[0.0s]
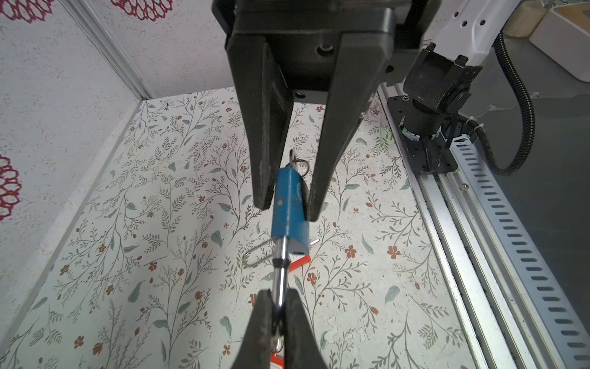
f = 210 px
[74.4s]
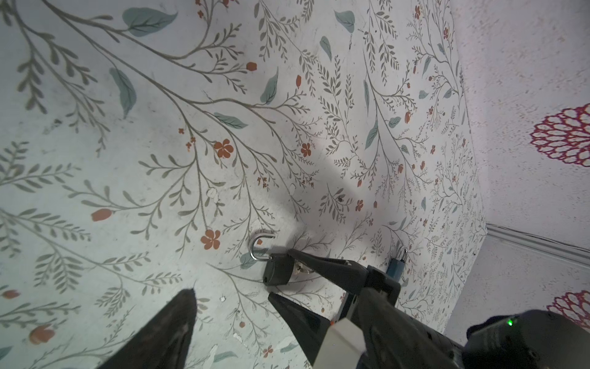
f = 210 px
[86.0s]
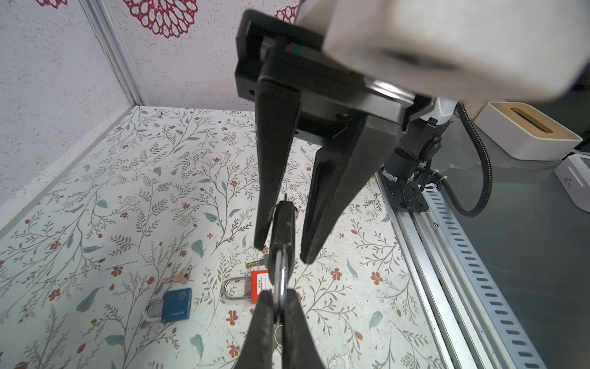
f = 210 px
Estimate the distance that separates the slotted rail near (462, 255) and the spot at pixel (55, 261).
Looks like 68.1 centimeters.
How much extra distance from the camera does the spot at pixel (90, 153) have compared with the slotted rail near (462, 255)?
Close to 15.9 centimeters.
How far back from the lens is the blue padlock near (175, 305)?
Around 28.7 centimeters.
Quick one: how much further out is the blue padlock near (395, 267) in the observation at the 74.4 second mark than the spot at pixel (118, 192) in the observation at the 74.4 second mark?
It's 22.5 centimeters farther away.
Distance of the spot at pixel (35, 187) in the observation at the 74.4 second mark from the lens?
It's about 12.0 centimeters away.
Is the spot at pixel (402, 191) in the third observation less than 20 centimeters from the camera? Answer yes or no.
No
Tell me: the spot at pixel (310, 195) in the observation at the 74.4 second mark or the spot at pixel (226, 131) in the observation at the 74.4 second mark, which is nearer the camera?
The spot at pixel (226, 131) in the observation at the 74.4 second mark, by the look of it.
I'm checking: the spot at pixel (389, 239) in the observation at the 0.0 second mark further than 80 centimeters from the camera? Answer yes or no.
No
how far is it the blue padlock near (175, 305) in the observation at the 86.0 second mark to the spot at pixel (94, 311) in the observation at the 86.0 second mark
Around 11.8 centimeters, point to point.
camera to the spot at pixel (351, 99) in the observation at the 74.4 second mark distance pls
Its depth is about 24.4 centimeters.
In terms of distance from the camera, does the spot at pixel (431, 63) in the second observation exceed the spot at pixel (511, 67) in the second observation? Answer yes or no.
No
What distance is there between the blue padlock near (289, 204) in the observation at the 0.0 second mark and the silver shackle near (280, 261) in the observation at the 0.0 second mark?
2.4 centimeters
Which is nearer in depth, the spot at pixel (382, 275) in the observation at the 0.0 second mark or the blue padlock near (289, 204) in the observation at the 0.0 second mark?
The blue padlock near (289, 204) in the observation at the 0.0 second mark, it seems.
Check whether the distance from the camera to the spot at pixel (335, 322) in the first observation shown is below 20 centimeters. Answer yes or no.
No
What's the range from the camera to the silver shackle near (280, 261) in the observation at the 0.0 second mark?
It's roughly 8.8 centimeters from the lens.
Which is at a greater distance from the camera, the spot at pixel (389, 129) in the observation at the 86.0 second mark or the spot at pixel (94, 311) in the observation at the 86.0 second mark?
Farther: the spot at pixel (94, 311) in the observation at the 86.0 second mark
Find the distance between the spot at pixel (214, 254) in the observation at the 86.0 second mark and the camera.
35.1 centimeters, roughly.
